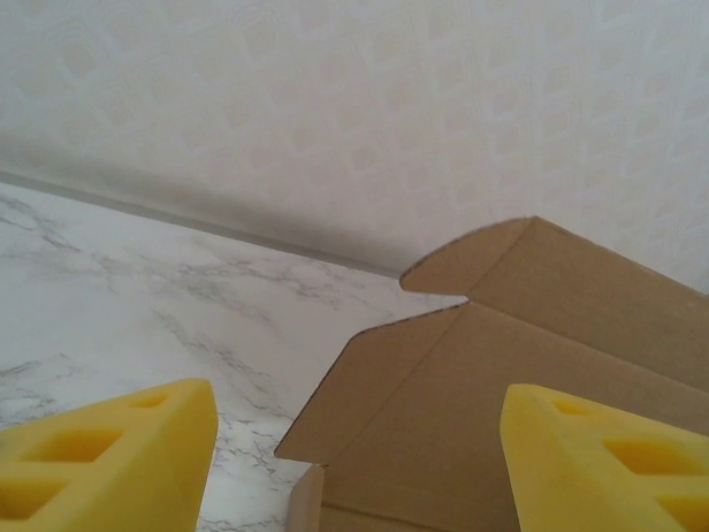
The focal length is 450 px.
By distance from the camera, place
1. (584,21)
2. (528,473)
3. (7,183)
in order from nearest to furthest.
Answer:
(528,473) < (584,21) < (7,183)

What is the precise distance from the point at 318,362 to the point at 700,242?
55.2 centimetres

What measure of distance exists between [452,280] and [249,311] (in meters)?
0.28

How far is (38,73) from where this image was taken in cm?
36.1

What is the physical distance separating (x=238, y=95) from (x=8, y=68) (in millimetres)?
179

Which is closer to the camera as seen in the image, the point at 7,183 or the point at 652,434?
the point at 652,434

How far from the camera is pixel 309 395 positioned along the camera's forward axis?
1.250ft

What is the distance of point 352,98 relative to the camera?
40.2 centimetres

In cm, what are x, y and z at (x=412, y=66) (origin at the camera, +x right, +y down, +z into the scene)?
(5.0, -17.2, 38.6)

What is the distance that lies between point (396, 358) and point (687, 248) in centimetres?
59.9

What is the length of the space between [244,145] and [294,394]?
23.4 centimetres

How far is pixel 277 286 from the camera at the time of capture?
17.75 inches

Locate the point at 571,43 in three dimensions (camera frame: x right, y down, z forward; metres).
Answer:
(0.187, -0.192, 0.383)

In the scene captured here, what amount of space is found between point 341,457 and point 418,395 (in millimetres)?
66

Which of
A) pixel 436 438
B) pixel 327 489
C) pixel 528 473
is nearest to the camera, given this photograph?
pixel 528 473

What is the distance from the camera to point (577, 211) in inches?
21.11

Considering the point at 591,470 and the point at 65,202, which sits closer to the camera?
the point at 591,470

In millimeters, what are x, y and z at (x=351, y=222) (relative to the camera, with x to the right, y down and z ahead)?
(-3, -49, 514)

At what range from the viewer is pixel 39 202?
396 mm

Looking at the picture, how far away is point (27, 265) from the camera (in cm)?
35.1

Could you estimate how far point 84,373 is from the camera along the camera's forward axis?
315 millimetres

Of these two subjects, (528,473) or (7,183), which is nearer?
(528,473)

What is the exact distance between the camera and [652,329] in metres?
0.19
